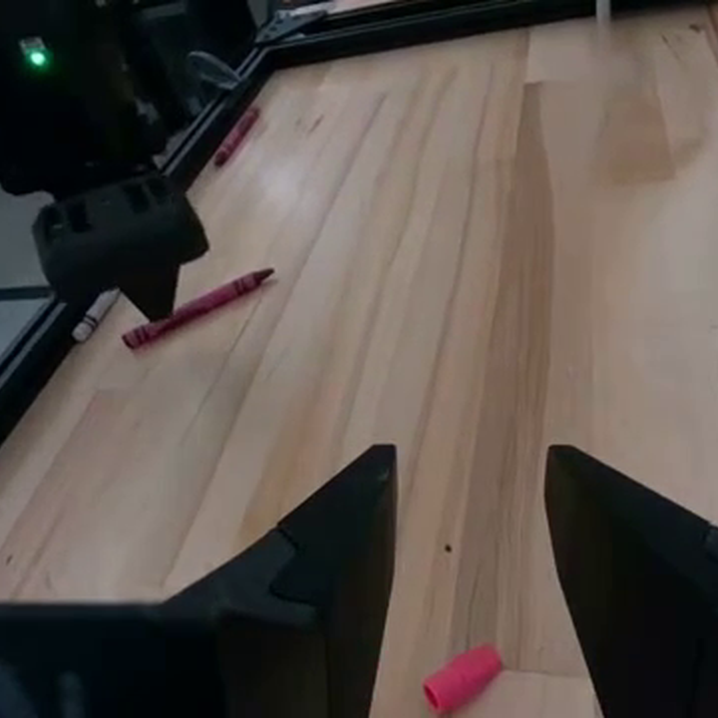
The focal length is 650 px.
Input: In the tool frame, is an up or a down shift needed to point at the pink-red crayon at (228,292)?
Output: down
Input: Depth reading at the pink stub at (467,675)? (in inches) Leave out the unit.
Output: 7.7
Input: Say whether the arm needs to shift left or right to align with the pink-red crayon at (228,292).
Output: left
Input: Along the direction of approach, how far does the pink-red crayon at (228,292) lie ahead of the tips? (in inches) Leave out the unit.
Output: 10.5
